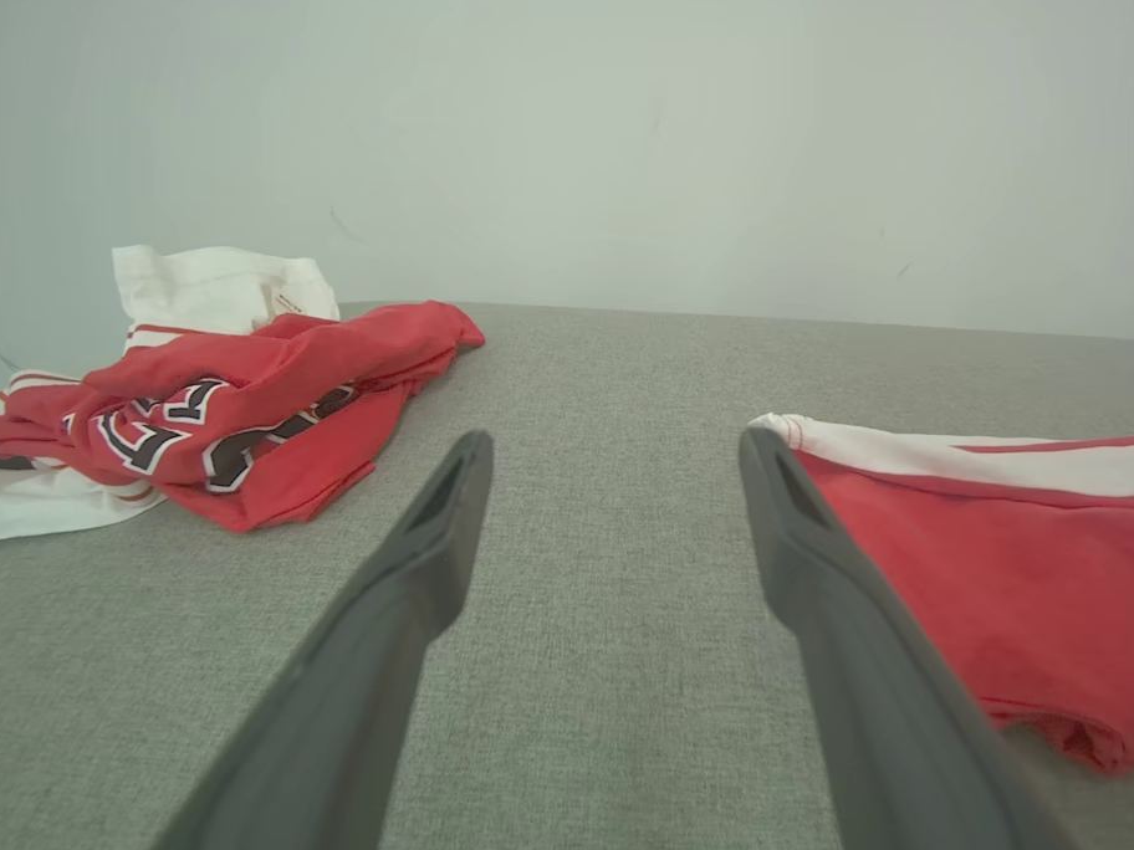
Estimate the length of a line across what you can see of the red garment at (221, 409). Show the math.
Actual size ≈ 8.5 cm
Endpoints: (207, 333), (244, 531)
Apparent size = √((244 − 207)² + (531 − 333)²) = 201 px
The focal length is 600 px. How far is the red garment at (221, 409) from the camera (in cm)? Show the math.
Distance from the camera = focal length × actual size ÷ apparent size = 600 × 8.5 ÷ 201 = 25.4 cm
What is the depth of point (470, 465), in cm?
9.9
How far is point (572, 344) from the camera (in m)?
0.41
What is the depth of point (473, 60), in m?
0.53
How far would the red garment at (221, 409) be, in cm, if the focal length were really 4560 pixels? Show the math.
Distance from the camera = focal length × actual size ÷ apparent size = 4560 × 8.5 ÷ 201 = 192.8 cm
